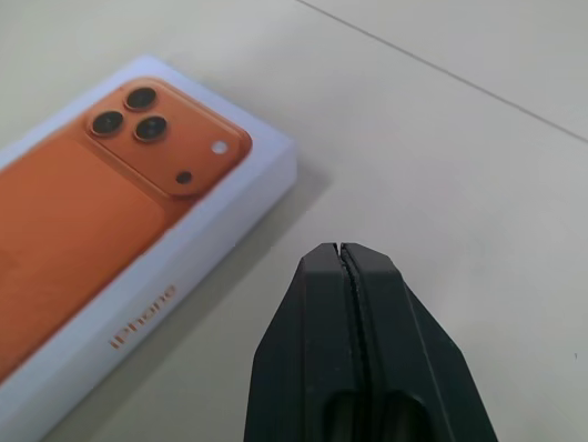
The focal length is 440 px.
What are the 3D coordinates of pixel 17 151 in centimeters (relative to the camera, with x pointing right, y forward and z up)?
(-11.8, 18.6, 2.9)

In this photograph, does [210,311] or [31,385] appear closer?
[31,385]

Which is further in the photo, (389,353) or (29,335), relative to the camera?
(29,335)

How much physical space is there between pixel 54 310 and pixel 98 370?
26 millimetres

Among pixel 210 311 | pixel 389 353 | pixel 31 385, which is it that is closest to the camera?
pixel 389 353

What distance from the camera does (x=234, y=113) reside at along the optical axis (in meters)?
0.194

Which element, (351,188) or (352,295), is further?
(351,188)

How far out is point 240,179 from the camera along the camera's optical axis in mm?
174

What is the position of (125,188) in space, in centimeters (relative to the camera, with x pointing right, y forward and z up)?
(-6.6, 17.3, 1.3)

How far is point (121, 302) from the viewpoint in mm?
146

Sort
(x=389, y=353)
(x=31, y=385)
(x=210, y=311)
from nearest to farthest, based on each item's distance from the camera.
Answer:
(x=389, y=353), (x=31, y=385), (x=210, y=311)

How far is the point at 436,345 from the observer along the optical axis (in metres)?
0.064

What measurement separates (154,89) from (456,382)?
186mm

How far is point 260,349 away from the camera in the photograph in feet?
0.215

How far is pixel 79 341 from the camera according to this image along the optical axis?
5.49 inches

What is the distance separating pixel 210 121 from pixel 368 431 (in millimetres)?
156

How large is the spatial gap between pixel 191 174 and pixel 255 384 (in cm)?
12.8

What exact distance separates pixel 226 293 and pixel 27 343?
7.0 cm

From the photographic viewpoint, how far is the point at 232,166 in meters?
0.177

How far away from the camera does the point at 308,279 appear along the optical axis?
74mm

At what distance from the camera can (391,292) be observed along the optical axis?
0.071m

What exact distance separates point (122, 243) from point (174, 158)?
42 millimetres

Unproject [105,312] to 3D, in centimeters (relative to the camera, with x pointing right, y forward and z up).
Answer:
(-6.2, 14.4, -3.0)
